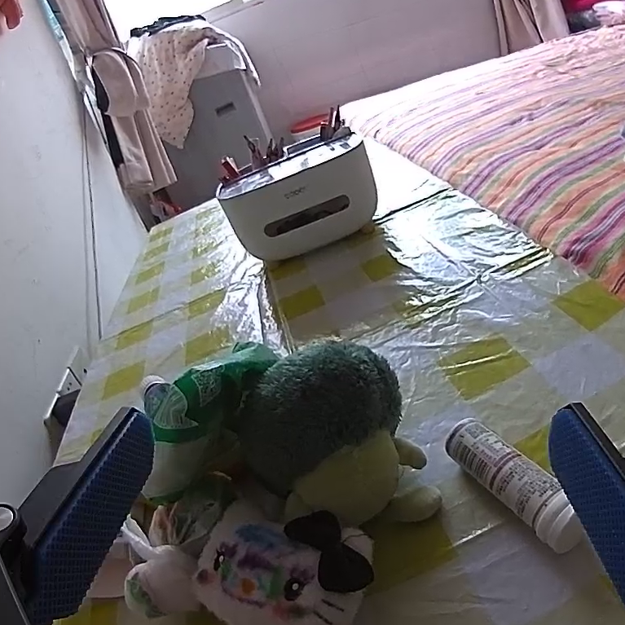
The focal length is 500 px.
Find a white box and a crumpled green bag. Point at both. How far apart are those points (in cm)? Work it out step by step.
White box: pixel (297, 202), depth ≈ 61.2 cm
Crumpled green bag: pixel (204, 394), depth ≈ 23.6 cm
Gap in the image plane ≈ 15.0 cm
Depth gap = 61.2 - 23.6 = 37.6 cm
Straight-line distance = sqrt(gap in the image plane^2 + depth gap^2) = sqrt(15.0^2 + 37.6^2) = 40.5 cm
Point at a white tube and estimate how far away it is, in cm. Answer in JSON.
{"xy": [512, 485], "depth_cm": 23.9}
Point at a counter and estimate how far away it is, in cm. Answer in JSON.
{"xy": [428, 330], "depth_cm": 43.5}
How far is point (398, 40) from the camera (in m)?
2.721
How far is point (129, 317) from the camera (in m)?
0.699
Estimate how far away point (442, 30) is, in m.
2.739
